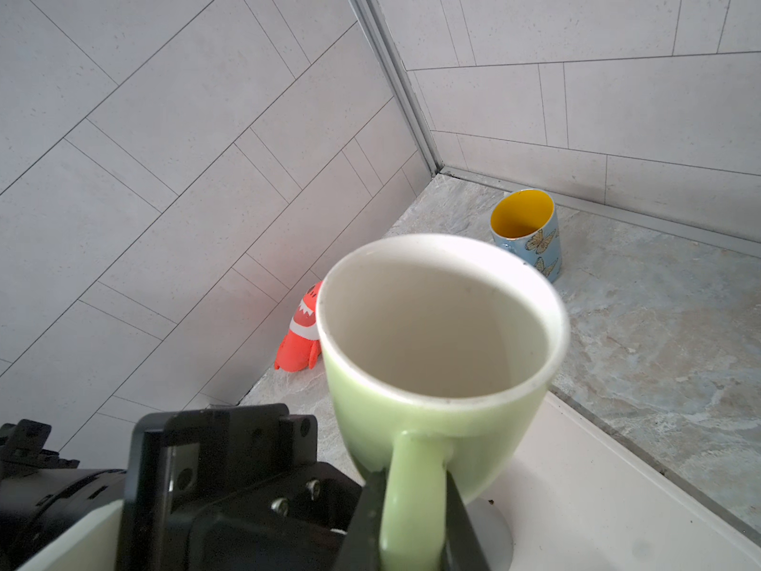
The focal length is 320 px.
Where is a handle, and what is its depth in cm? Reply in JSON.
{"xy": [413, 528], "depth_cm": 6.6}
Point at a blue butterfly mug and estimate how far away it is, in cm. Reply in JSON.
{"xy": [523, 217], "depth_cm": 46.1}
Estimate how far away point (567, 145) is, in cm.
50.5
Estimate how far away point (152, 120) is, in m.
0.472
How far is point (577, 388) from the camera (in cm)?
39.8
